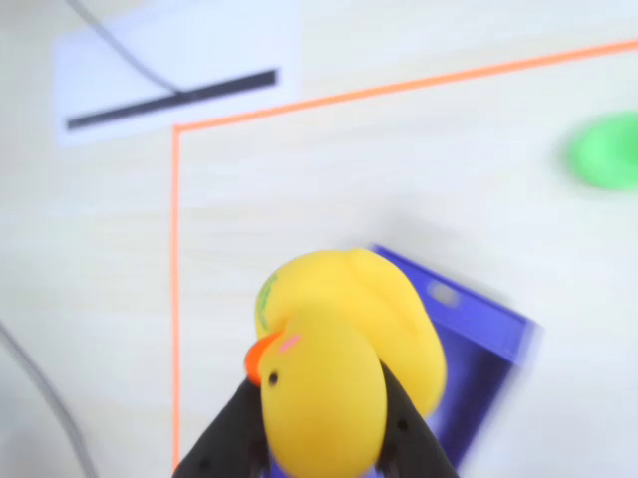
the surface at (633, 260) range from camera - 224 millimeters
